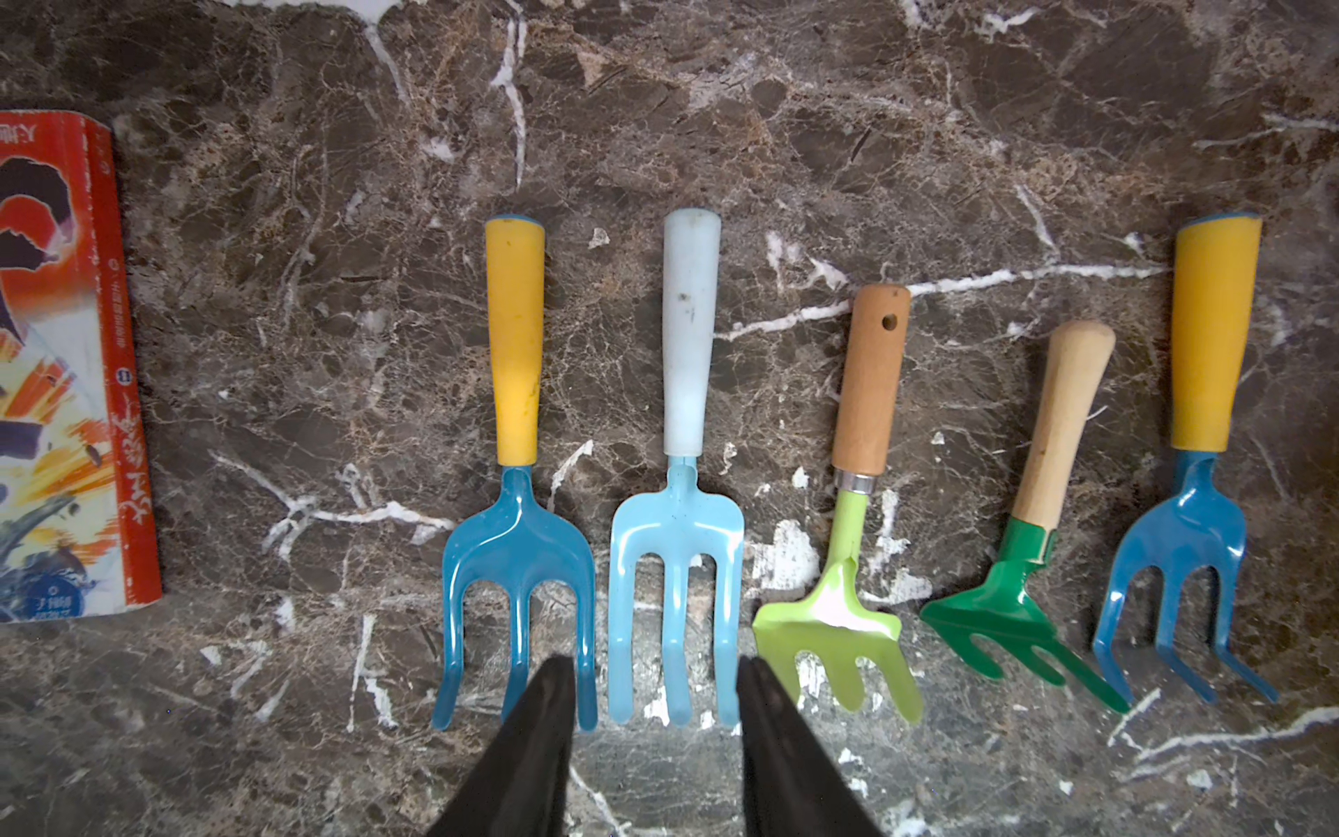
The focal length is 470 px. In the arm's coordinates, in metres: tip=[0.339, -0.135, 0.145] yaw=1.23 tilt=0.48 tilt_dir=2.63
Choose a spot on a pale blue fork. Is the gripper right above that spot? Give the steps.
Pale blue fork: pixel (677, 563)
Where the gripper would land: (632, 534)
Error right in the picture: about 0.021 m
Error up in the picture: about -0.015 m
Picture right, in the arm's axes = (cos(yaw), sin(yaw)) = (cos(1.23), sin(1.23)) = (0.334, 0.942)
Picture up, in the arm's axes = (-sin(yaw), cos(yaw)) = (-0.942, 0.334)
Move = error right * picture right + error up * picture up = 0.021 * (0.334, 0.942) + (-0.015) * (-0.942, 0.334) = (0.021, 0.015) m
Target = tip + move = (0.339, -0.135) + (0.021, 0.015) = (0.360, -0.120) m
Distance to move = sqrt(0.021^2 + 0.015^2) = 0.026 m
Lined up (within 0.02 m)? 0.026 >= 0.02, so no
